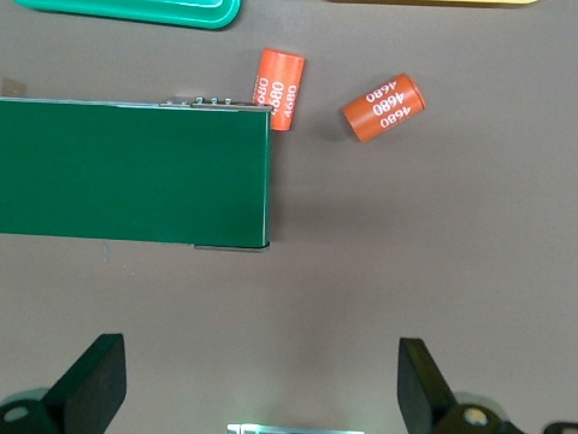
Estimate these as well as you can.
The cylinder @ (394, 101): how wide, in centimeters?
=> 5 centimeters
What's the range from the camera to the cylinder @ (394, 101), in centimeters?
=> 49 centimeters
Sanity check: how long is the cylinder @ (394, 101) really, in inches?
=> 3 inches
